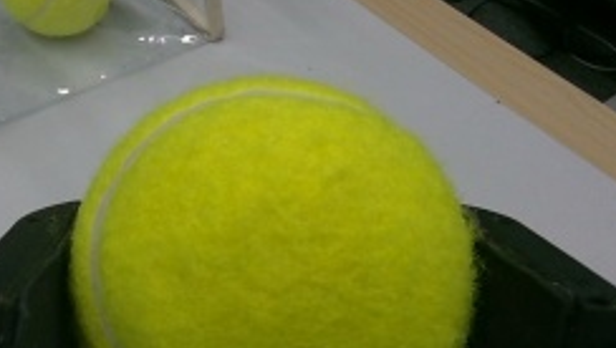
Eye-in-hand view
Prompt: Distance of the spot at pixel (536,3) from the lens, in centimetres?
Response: 174.0cm

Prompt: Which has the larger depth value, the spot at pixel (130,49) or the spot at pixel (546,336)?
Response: The spot at pixel (130,49)

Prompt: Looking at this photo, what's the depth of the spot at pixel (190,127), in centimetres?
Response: 7.6cm

